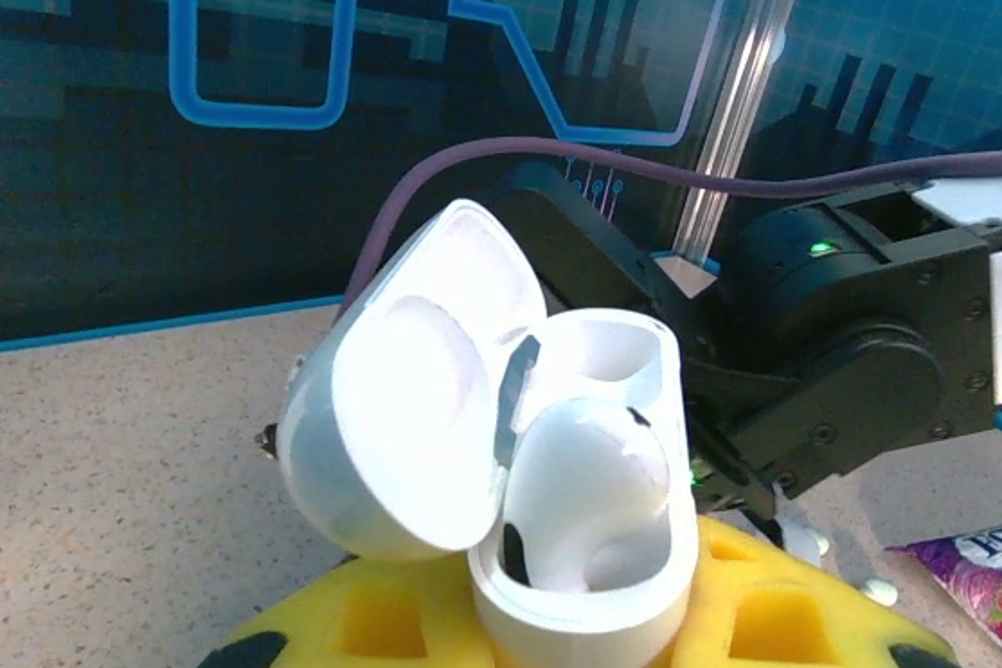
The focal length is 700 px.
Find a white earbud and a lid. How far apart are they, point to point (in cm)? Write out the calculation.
White earbud: pixel (589, 478), depth ~ 6.2 cm
Lid: pixel (450, 308), depth ~ 8.1 cm
Offset across the image ~ 2.2 cm
Depth offset = 8.1 - 6.2 = 1.9 cm
Distance = sqrt(offset across the image**2 + depth offset**2) = sqrt(2.2**2 + 1.9**2) = 2.9 cm
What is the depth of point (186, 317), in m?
0.548
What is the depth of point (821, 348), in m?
0.183
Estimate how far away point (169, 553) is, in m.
0.341
